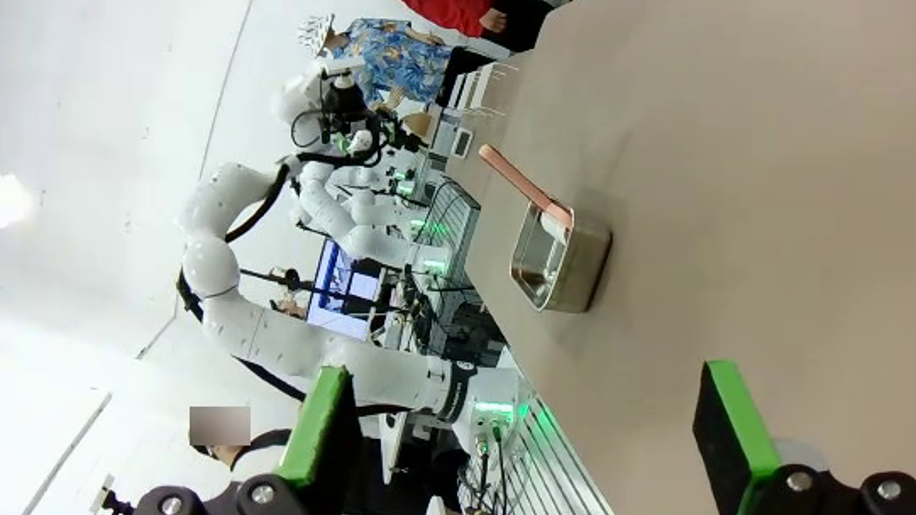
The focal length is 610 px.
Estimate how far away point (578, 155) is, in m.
0.88
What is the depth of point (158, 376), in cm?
374.5
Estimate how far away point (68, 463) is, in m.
2.51
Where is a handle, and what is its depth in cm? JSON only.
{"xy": [488, 153], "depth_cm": 73.2}
